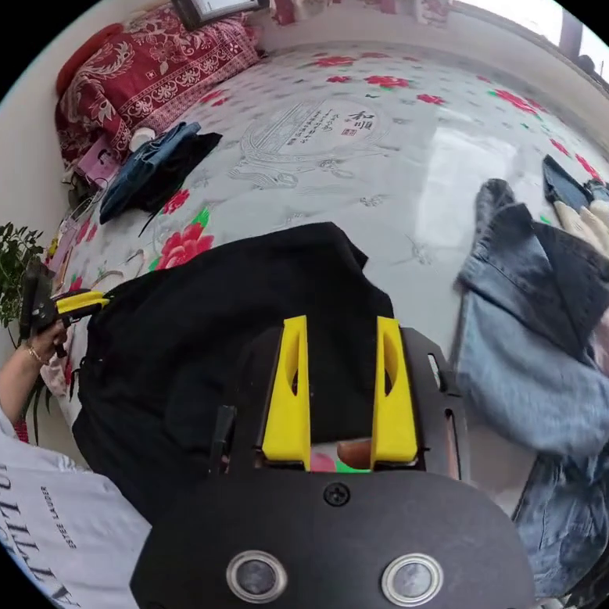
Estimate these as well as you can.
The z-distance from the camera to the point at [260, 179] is 0.398 m.
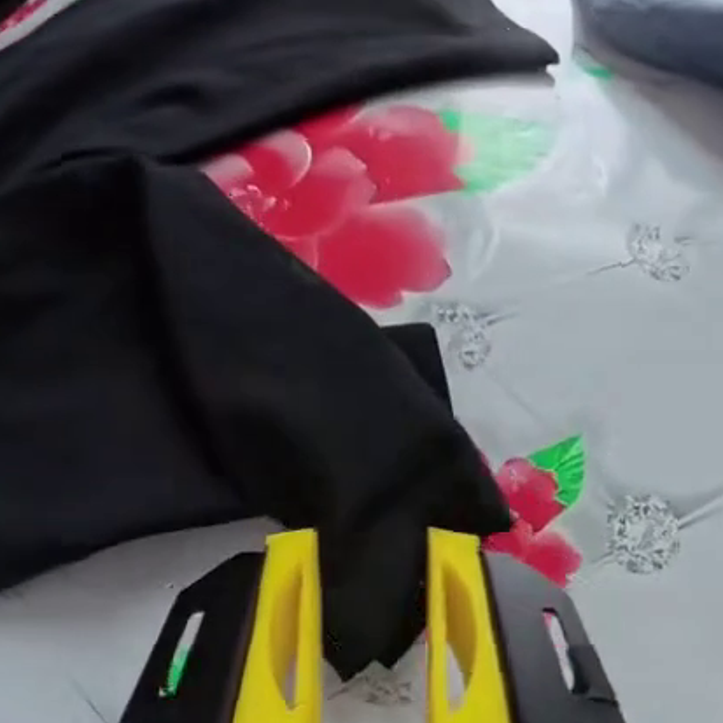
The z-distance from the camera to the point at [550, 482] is 0.194 m.
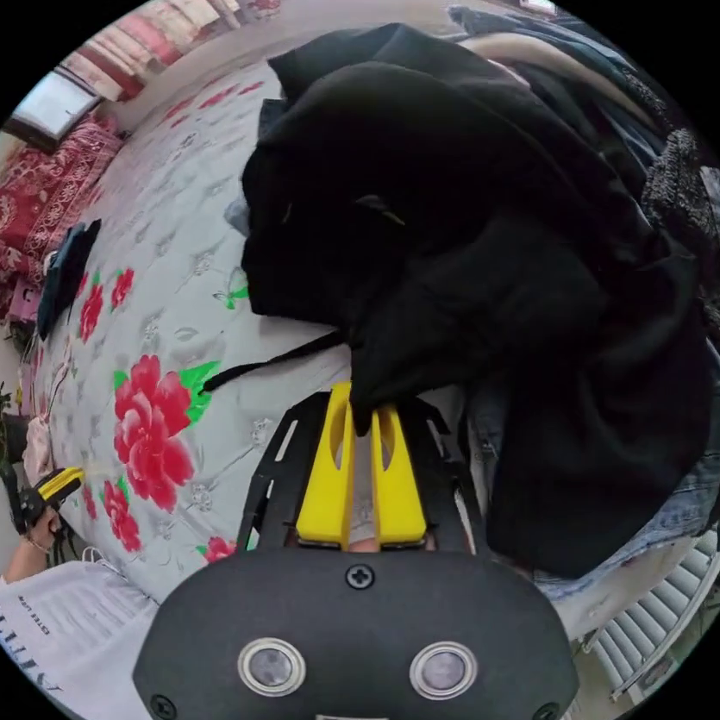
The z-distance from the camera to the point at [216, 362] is 0.237 m.
